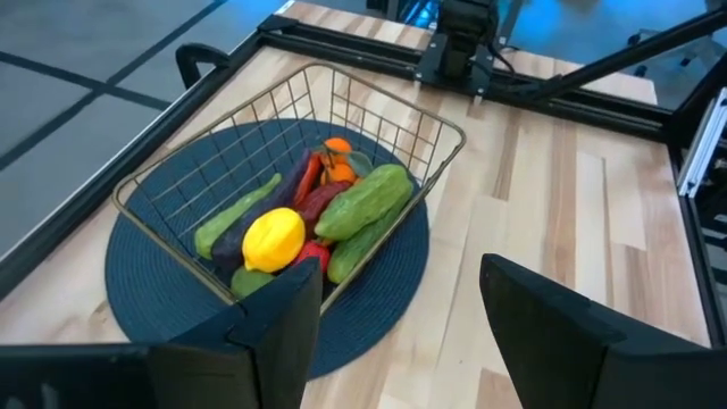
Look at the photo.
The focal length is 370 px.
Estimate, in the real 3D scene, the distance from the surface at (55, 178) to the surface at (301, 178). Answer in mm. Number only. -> 1642
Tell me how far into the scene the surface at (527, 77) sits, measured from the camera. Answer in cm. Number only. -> 66.2
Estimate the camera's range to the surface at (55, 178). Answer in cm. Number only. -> 152.6
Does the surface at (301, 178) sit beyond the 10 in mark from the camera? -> yep
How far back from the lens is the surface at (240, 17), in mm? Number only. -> 2477
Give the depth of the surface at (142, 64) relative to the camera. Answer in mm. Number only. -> 2076
